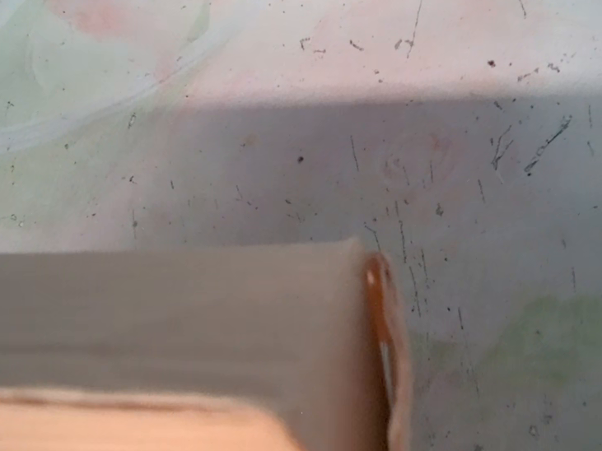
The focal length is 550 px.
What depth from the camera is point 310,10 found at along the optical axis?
299 mm

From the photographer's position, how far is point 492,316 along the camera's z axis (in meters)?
0.197

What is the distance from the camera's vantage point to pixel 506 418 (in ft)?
0.599

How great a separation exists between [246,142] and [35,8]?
0.771ft

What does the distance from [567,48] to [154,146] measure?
0.704 feet

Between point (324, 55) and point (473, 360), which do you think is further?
point (324, 55)

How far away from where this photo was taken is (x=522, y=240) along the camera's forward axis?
0.201 meters

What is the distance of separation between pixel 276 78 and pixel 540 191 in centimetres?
14.8

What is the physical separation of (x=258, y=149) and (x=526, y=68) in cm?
13.1

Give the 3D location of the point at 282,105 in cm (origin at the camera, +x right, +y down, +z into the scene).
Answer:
(-0.7, -5.5, 28.5)

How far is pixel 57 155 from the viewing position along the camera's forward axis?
0.357 meters

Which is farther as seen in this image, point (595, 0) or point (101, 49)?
point (101, 49)

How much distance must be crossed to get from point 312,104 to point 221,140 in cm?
5.2

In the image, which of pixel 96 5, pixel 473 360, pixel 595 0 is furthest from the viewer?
pixel 96 5

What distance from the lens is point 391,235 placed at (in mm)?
229

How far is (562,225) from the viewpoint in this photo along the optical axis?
0.196 meters

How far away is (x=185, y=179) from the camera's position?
0.298 metres

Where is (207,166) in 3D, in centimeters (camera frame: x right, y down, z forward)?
(-4.4, -2.7, 29.5)

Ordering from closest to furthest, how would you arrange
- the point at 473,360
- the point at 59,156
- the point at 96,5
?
the point at 473,360, the point at 59,156, the point at 96,5

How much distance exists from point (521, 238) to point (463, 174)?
3.6cm

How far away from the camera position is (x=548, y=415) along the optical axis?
0.577ft

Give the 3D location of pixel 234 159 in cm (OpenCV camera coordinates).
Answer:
(-3.0, -3.0, 28.8)
